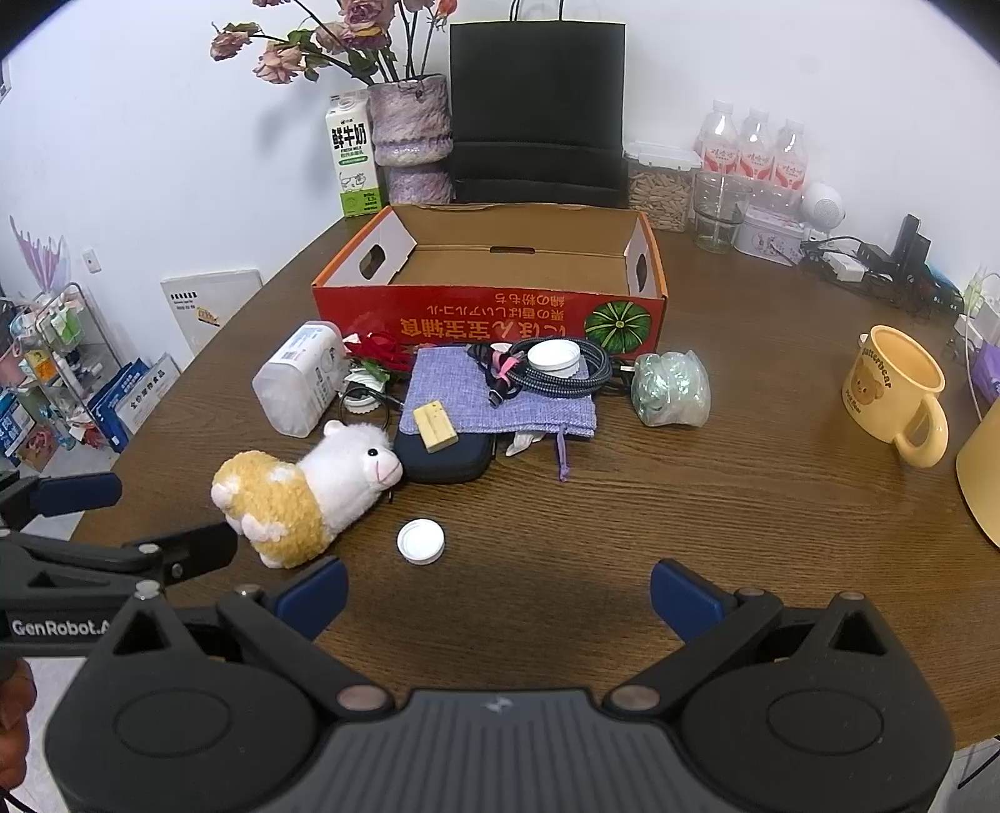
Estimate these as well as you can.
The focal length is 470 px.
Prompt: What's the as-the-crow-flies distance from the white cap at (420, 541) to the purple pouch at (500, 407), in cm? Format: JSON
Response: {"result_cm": 11.5}

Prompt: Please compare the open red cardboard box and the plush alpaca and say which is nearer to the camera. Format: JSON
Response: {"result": "plush alpaca"}

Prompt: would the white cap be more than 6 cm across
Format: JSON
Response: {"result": false}

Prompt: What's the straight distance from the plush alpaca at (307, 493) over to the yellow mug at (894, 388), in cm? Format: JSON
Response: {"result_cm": 48.1}

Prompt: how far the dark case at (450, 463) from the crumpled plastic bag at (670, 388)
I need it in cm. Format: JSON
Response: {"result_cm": 16.8}

